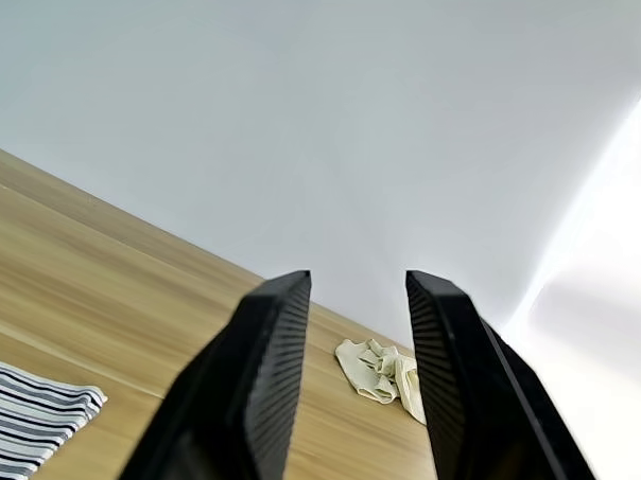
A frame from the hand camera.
**Question:** Which is farther out, the crumpled cream cloth at pixel [384, 370] or the spot at [135, 337]?
**Answer:** the crumpled cream cloth at pixel [384, 370]

**Question:** Which is further off, the spot at [234, 238] or the spot at [39, 324]?
**Answer:** the spot at [234, 238]

**Question:** For the log: distance between the spot at [234, 238] and the spot at [135, 337], in inches? Roughly is fine.
**Answer:** 14 inches

**Question:** What's the camera depth reading for the spot at [204, 294], in inches? Roughly is fine.
**Answer:** 22 inches

**Question:** Please report how much more distance separates the camera from the spot at [96, 192] than from the spot at [2, 196]. I need it in inches. Roughly is fine.
**Answer:** 5 inches

**Question:** What's the distance to the spot at [10, 153] from the camera position, in inches? Roughly is fine.
**Answer:** 25 inches

**Question:** I want to know how far the spot at [96, 192] is from the crumpled cream cloth at pixel [384, 370]. I need it in inches. Roughly is fine.
**Answer:** 26 inches

